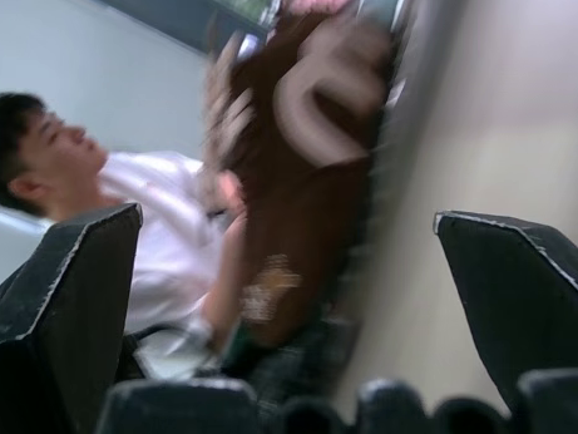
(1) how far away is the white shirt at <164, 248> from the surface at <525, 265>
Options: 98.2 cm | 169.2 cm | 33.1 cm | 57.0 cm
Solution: 98.2 cm
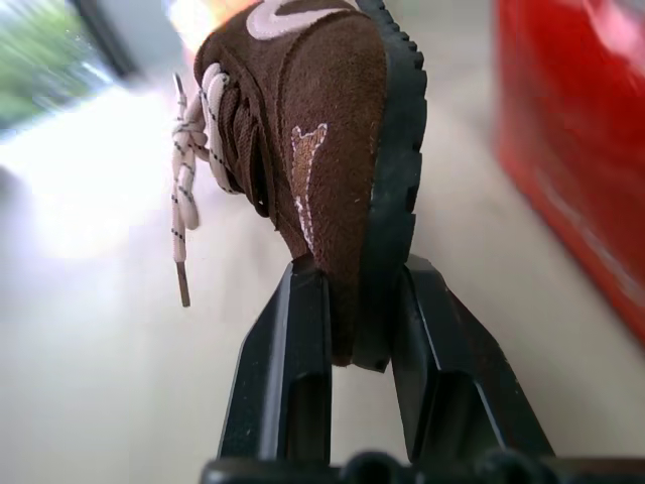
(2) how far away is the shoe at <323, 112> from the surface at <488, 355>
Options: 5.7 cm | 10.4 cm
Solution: 5.7 cm
